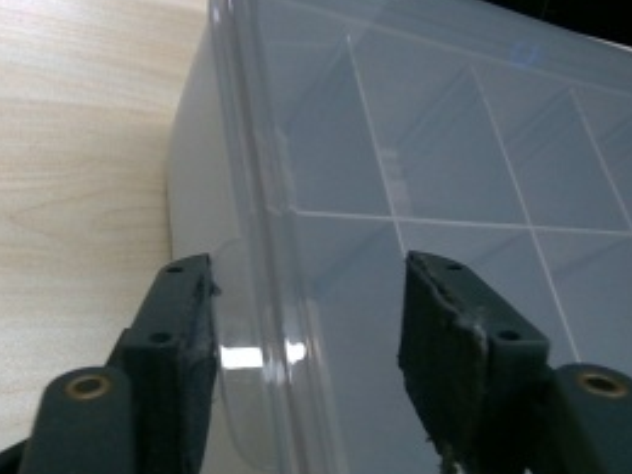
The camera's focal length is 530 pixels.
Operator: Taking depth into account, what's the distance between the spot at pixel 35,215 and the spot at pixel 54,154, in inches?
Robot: 1.0in.
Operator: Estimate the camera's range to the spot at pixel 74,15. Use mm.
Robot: 210mm.
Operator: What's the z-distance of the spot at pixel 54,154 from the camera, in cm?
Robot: 18.3cm.
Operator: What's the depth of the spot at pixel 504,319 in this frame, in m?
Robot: 0.080m.
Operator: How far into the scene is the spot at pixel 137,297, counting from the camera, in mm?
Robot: 176mm.
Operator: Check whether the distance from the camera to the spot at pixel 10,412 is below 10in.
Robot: Yes.
